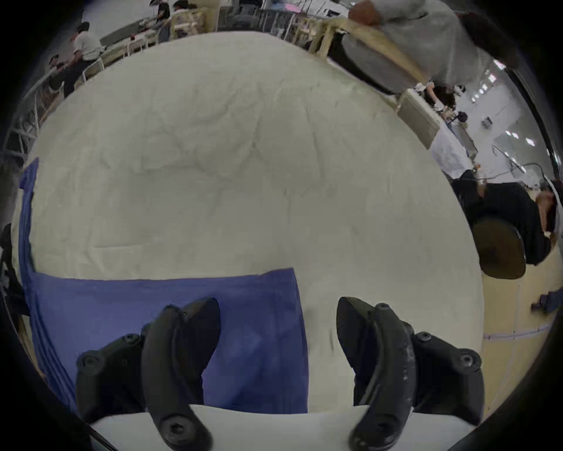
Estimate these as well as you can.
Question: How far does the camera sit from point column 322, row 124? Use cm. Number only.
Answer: 20.1

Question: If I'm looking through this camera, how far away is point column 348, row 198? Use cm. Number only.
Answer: 16.6

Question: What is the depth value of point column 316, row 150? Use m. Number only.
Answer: 0.178

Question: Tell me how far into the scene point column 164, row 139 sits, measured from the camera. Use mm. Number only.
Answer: 137

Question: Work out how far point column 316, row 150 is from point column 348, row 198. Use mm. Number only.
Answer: 67

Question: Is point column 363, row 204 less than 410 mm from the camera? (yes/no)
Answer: yes

